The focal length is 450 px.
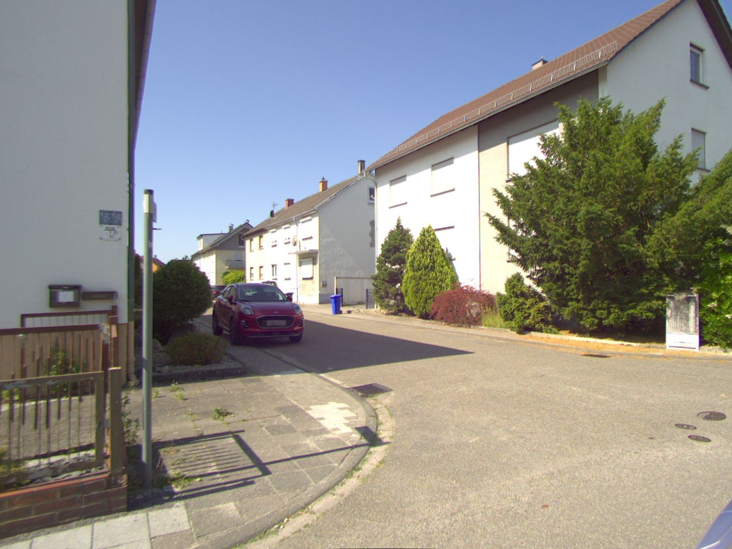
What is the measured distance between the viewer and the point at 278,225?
39.0 m

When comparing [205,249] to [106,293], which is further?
[205,249]

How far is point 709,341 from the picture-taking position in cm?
953

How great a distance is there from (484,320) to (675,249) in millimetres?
6544

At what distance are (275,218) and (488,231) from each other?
2839cm

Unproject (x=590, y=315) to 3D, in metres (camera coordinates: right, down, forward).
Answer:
(5.50, 0.98, 10.90)

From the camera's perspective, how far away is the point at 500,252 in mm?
16205

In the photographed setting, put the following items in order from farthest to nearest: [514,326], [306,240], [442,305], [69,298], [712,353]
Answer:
[306,240] → [442,305] → [514,326] → [712,353] → [69,298]

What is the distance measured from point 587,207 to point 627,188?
7.95ft

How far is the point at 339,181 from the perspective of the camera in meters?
37.7

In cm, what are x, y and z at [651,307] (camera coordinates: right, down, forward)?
(633, 71, 980)

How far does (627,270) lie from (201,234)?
7348 cm

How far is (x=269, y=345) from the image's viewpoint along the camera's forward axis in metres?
11.4

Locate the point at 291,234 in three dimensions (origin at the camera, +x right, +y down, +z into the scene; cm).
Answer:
(-589, -303, 3623)

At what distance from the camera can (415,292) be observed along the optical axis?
57.3 feet

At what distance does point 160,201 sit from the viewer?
3946 mm

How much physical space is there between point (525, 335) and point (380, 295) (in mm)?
8740

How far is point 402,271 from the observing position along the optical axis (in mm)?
19665

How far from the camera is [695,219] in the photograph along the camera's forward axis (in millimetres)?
8468

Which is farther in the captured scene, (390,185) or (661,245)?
(390,185)

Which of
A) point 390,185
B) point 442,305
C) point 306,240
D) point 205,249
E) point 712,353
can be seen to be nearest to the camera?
point 712,353

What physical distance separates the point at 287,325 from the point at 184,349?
3.72m

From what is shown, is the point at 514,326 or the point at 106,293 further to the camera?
the point at 514,326
